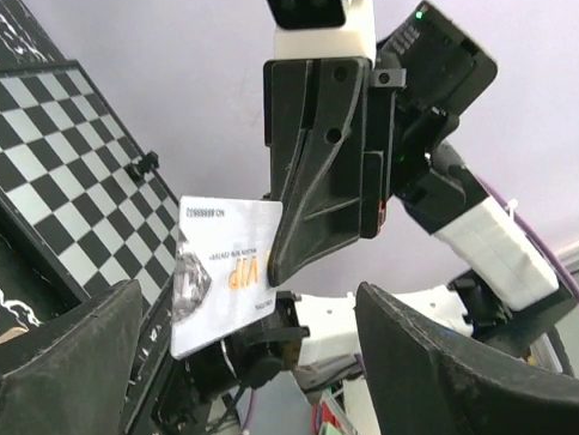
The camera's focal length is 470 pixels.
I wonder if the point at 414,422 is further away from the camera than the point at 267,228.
nope
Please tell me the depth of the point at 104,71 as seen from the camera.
roughly 69.2 cm
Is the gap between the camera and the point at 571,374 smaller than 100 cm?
yep
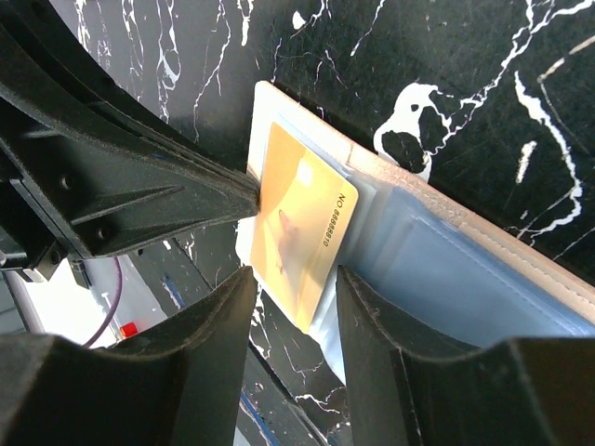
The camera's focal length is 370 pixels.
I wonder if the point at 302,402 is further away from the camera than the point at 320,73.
yep
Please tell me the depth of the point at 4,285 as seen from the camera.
roughly 216.9 cm
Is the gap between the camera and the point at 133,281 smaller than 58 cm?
yep
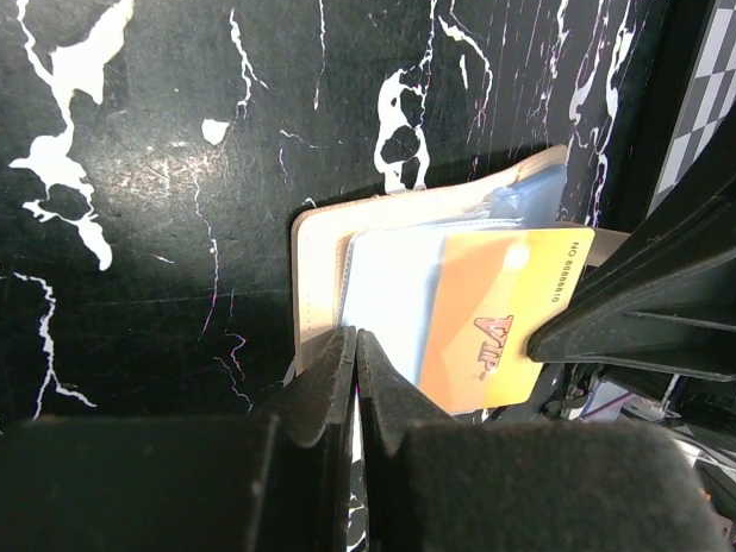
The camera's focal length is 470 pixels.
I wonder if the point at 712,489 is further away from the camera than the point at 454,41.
yep
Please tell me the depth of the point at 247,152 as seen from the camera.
roughly 10.6 cm
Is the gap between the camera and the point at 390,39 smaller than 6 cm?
nope
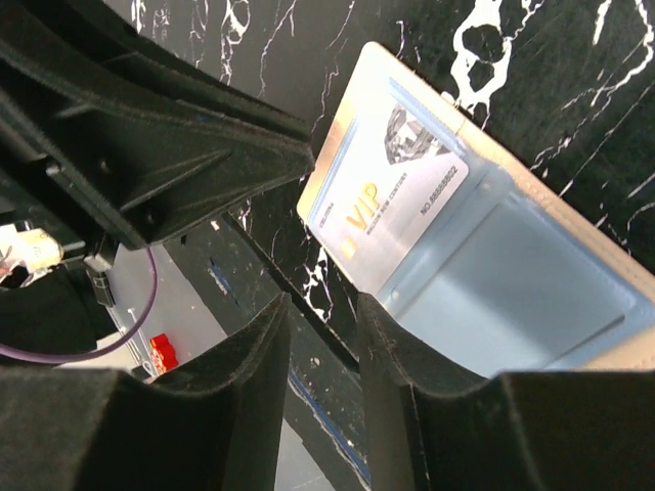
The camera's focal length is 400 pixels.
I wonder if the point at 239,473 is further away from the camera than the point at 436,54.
nope
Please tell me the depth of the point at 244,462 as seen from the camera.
roughly 6.8 cm
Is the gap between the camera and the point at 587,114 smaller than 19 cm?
yep
